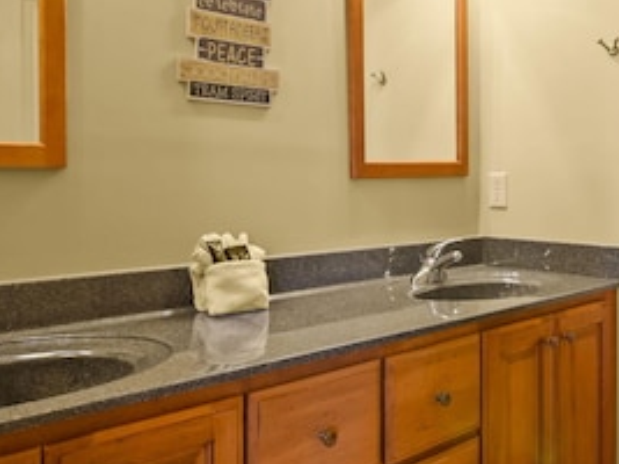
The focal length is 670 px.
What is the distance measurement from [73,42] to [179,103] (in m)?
0.26

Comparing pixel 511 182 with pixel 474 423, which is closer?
pixel 474 423

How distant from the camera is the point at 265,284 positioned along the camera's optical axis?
1.71 meters

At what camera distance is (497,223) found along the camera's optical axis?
2331mm

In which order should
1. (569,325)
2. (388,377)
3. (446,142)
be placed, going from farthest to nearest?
(446,142)
(569,325)
(388,377)

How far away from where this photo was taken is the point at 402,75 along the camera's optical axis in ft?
6.99

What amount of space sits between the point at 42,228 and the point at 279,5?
2.68 feet

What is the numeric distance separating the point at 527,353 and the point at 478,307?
0.20m

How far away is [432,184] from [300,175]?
0.53m

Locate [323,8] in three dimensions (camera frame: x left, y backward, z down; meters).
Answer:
(-0.05, -1.93, -0.65)

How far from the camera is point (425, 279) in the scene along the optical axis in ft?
6.48

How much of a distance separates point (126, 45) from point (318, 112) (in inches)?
21.5

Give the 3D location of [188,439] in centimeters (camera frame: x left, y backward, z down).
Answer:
(18, -116, 33)

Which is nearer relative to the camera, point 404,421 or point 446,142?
point 404,421

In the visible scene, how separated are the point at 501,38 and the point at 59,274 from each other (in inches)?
62.5

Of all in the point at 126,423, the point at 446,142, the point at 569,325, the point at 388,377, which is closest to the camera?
the point at 126,423

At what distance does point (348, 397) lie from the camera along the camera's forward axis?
52.7 inches

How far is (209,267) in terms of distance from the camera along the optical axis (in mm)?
1670

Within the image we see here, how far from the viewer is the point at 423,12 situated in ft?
7.08

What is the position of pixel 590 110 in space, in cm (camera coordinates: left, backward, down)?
(-91, -201, -39)

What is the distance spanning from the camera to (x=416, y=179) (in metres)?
2.19

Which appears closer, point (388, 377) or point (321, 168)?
point (388, 377)

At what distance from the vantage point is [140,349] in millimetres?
1411
